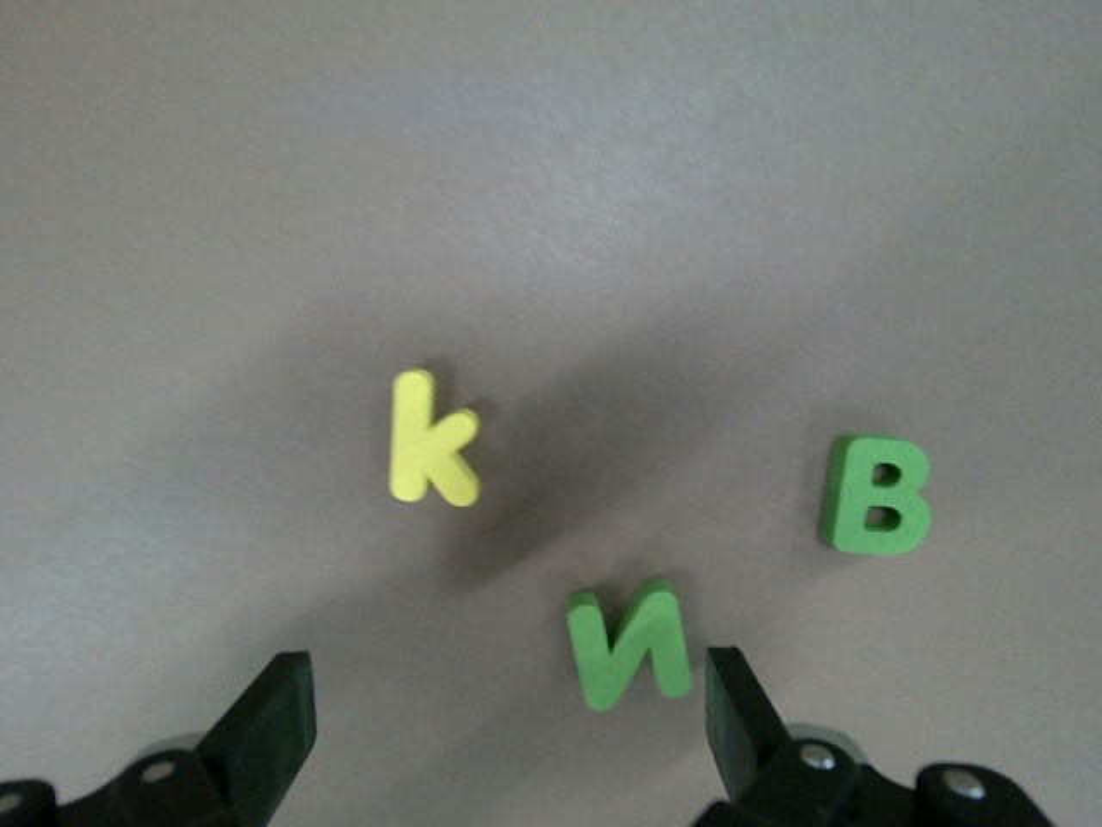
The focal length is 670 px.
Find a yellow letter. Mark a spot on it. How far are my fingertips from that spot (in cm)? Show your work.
Where the fingertips would meet: at (510, 659), depth ≈ 16.4 cm
Yellow letter: at (426, 457), depth ≈ 16.9 cm
Ahead = object depth - fingertip depth = 16.9 - 16.4 = 0.5 cm
Right of the fingertips ≈ -2.2 cm
Down from the fingertips ≈ -4.9 cm
Straight-line distance = √(ahead² + right² + down²) = √(0.5² + (-2.2)² + (-4.9)²) = 5.4 cm
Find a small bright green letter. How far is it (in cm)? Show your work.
Pixel: (651, 629)
Edge pixels: (575, 654), (681, 635)
Size in pixels = √((681 - 575)² + (654 - 635)²) = 108 px
Physical size ≈ 2.9 cm
Distance from the camera = focal length × physical size / size in pixels = 670 × 2.9 / 108 = 18.0 cm
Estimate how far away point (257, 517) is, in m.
0.18
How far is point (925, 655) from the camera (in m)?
0.19
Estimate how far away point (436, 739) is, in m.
0.19
